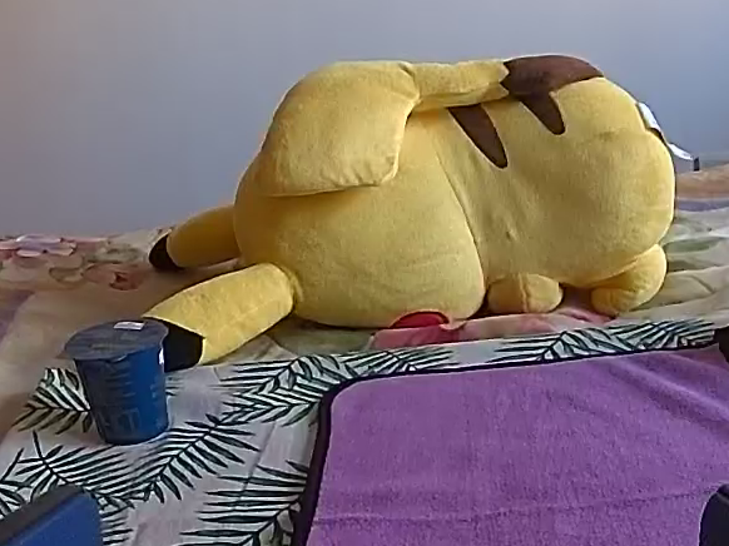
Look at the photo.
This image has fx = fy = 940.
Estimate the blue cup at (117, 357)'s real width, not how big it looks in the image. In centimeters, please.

approx. 5.4 cm

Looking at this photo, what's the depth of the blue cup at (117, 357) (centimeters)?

approx. 56.2 cm

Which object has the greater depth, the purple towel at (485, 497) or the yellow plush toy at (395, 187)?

the yellow plush toy

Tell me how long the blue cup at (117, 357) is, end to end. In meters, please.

approx. 0.080 m

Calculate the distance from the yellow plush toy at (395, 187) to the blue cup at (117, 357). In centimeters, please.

approx. 28.6 cm

